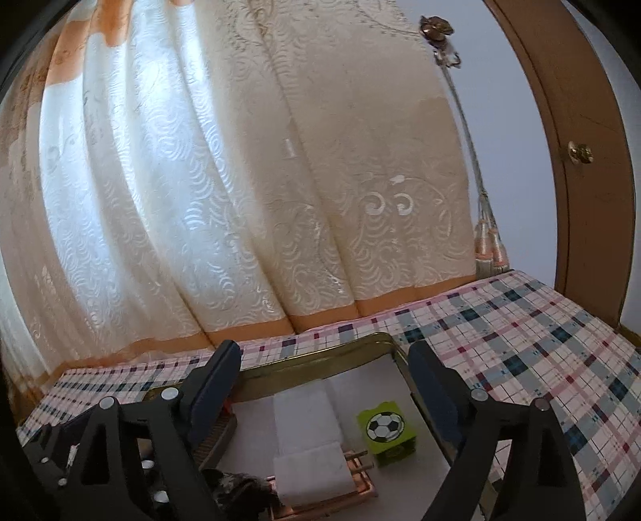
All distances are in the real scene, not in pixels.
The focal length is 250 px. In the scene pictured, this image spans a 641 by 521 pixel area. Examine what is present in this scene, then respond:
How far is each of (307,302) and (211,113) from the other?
1.002 feet

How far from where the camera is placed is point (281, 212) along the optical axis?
11.91 inches

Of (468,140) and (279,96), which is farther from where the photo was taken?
(468,140)

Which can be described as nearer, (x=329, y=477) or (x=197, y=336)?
(x=329, y=477)

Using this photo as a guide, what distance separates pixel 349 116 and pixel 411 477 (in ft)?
1.17

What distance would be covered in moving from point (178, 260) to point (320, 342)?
0.782ft

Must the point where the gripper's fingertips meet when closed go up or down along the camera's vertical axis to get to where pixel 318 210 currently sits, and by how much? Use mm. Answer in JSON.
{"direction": "up", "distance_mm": 118}

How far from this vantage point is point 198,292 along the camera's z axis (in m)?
0.34

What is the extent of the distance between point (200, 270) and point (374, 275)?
24.7cm

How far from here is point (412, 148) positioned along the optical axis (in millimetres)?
265

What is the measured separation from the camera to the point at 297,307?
0.36 metres

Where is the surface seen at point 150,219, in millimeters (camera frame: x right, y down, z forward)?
(-257, -85, 295)

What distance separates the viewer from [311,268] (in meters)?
0.33

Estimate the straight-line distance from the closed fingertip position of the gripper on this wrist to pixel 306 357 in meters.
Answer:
0.12

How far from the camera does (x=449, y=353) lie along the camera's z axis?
23.6 centimetres

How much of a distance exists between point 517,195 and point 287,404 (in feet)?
1.70

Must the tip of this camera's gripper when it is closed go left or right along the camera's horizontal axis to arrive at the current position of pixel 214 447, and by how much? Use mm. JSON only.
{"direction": "left", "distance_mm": 97}

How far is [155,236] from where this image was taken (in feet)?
1.00

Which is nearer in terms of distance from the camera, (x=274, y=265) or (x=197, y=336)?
(x=274, y=265)

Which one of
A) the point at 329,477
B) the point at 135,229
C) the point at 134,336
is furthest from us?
the point at 134,336

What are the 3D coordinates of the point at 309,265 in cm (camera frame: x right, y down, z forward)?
(-1.8, -1.4, 33.0)

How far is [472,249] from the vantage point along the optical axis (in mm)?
329

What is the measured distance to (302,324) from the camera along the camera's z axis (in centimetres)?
36.8

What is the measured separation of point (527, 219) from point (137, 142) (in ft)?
2.31

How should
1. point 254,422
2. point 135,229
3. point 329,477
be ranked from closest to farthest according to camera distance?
point 329,477
point 254,422
point 135,229

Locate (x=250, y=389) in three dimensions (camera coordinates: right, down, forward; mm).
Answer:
(-77, 121, 236)

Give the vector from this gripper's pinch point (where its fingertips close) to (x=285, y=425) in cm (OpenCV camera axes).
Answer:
(-3.4, 9.1, 5.2)
